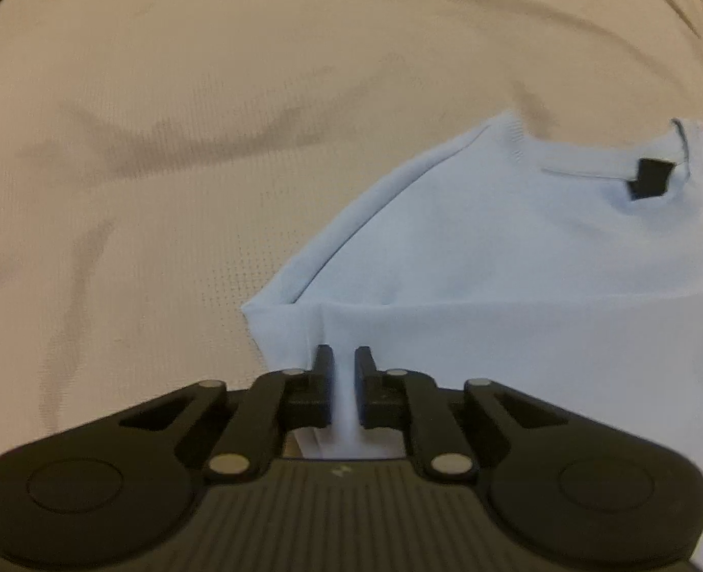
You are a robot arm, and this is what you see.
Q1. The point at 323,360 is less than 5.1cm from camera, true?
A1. no

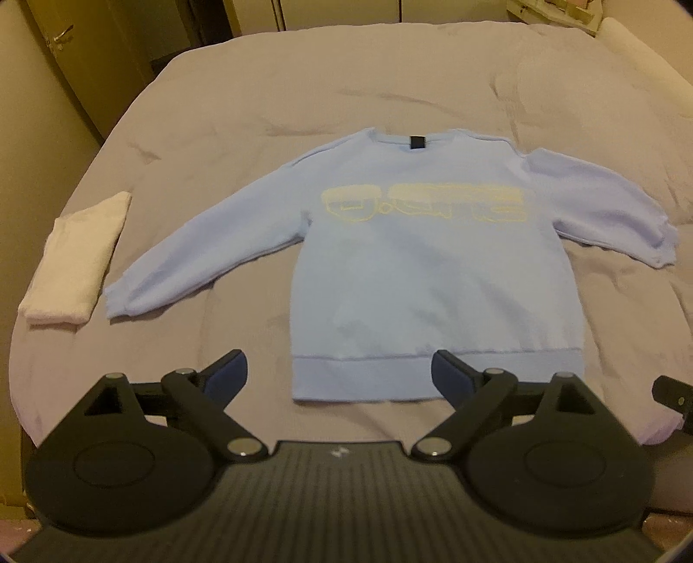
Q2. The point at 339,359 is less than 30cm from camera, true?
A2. no

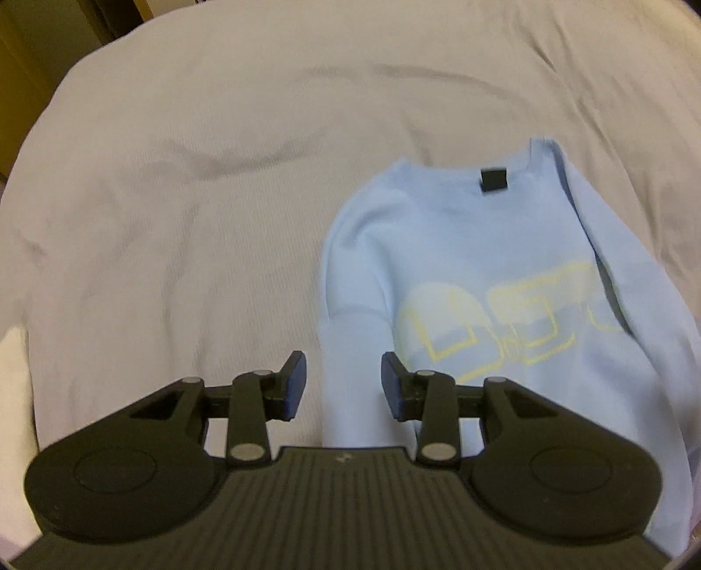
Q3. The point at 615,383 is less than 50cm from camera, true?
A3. yes

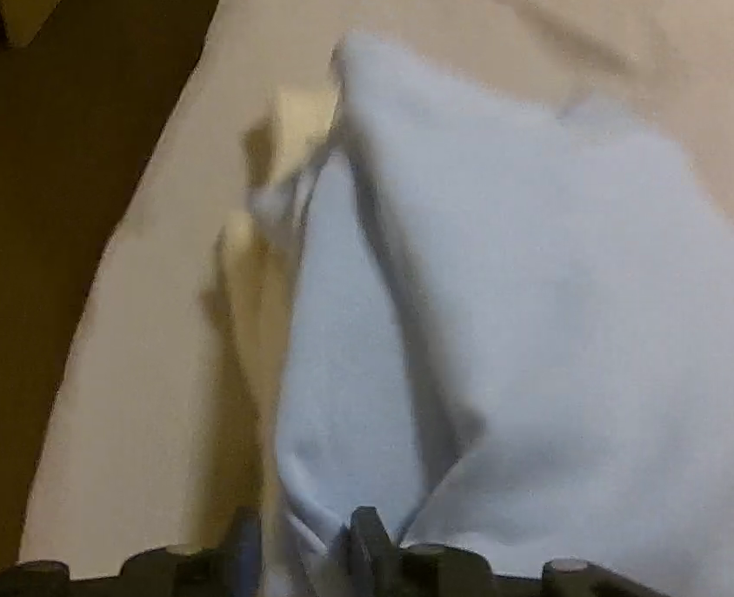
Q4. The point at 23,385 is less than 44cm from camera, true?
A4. no

